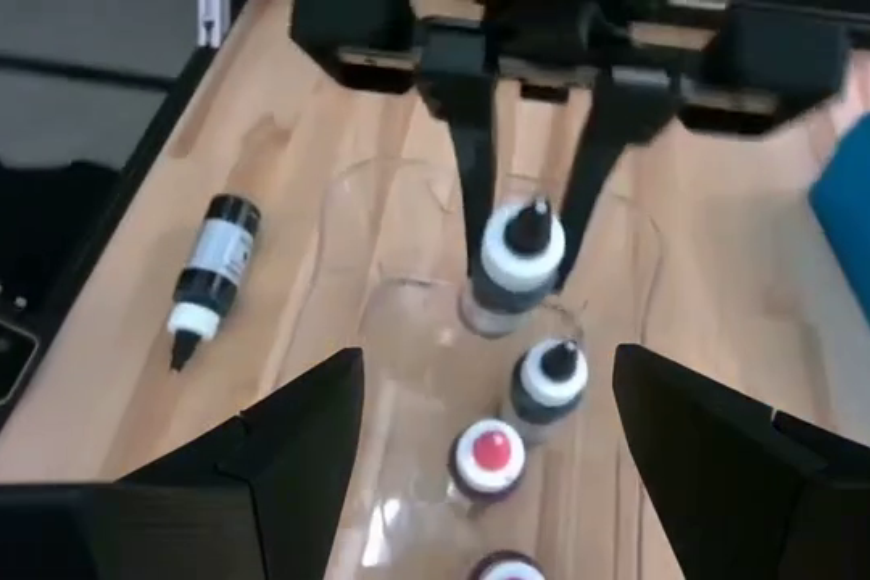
What's the fingertip-to-target distance if the target is the white cap at pixel <488, 450> (cm)? -> 10.8
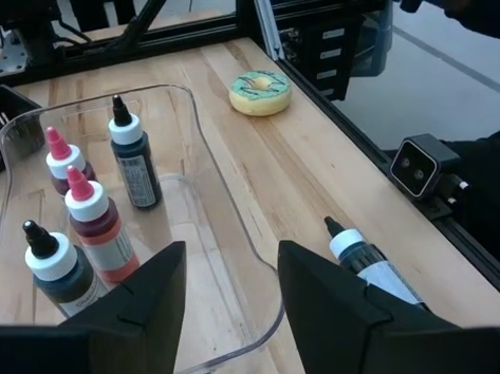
What's the fingertip-to-target distance if the target is the white cap at pixel <51, 267> (cm)? -> 14.3
